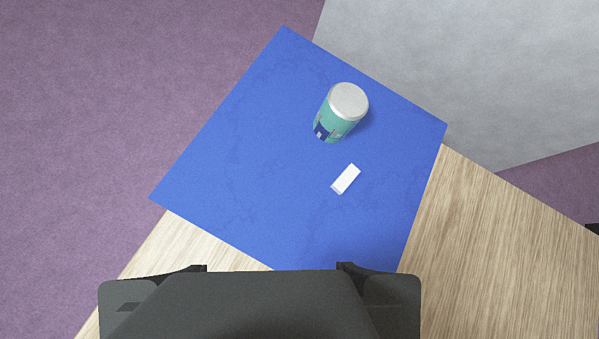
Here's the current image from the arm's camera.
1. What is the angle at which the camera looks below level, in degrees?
70 deg
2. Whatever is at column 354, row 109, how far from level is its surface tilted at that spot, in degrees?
0 deg
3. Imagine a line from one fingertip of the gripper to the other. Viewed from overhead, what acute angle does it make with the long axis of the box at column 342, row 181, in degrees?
47 deg
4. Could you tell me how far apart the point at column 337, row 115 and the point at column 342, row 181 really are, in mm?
131 mm
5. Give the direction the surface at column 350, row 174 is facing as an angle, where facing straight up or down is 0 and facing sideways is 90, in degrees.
0 deg
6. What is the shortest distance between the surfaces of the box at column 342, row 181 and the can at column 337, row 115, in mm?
51 mm
